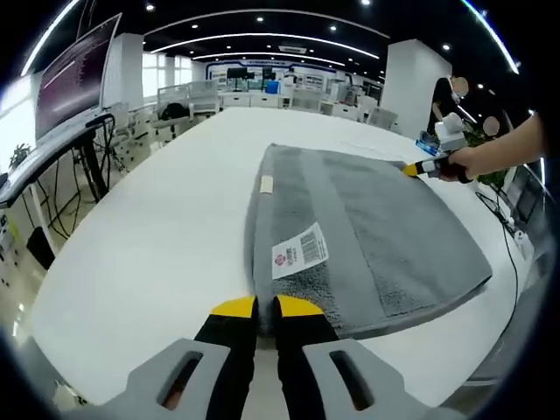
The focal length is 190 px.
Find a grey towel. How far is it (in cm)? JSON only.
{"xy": [368, 228], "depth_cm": 18.1}
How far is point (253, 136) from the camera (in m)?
0.43
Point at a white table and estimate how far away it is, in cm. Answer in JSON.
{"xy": [157, 228], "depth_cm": 16.5}
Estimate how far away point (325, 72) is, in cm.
498.7
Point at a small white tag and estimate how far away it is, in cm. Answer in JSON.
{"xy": [267, 184], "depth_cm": 23.5}
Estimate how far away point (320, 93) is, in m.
2.30
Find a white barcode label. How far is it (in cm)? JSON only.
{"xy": [299, 250], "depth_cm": 14.3}
